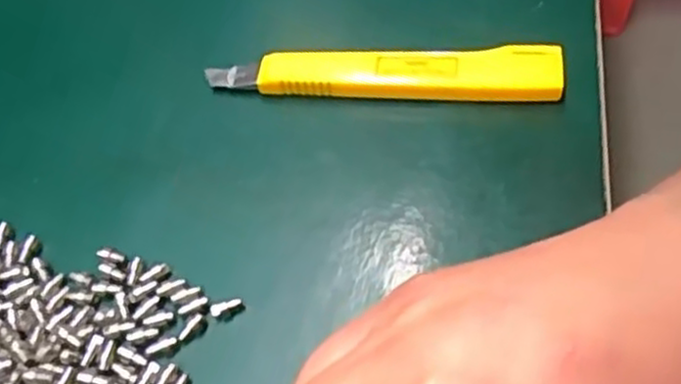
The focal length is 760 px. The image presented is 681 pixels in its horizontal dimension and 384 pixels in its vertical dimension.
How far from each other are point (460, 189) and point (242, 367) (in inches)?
3.69

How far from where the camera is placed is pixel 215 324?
0.250m

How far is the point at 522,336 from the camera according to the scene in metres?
0.169

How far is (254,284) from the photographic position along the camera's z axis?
0.256m

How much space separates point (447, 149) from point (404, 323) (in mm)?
103

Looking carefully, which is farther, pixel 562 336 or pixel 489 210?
pixel 489 210

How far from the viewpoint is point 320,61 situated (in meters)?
0.286

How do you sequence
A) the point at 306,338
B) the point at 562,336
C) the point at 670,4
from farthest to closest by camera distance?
the point at 670,4 → the point at 306,338 → the point at 562,336

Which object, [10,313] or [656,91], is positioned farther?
[656,91]

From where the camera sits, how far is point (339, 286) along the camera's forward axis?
9.90 inches

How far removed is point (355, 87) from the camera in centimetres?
28.3

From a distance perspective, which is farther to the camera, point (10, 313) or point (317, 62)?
point (317, 62)

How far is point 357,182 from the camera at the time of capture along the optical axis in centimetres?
26.9

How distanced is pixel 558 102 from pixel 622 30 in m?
1.081

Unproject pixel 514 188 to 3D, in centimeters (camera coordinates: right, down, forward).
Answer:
(6.1, -0.1, 26.2)

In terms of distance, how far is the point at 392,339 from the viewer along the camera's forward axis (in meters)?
0.181

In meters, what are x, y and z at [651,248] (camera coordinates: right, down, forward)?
(0.080, 0.015, 0.191)

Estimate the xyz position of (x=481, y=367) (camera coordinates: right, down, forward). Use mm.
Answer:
(31, 38, 165)

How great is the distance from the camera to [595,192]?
0.255 meters

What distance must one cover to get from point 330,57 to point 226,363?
0.385 feet

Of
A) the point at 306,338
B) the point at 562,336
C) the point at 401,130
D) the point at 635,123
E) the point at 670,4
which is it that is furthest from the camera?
the point at 635,123

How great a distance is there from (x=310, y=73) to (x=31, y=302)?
0.404ft

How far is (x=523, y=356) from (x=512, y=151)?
11.8 centimetres
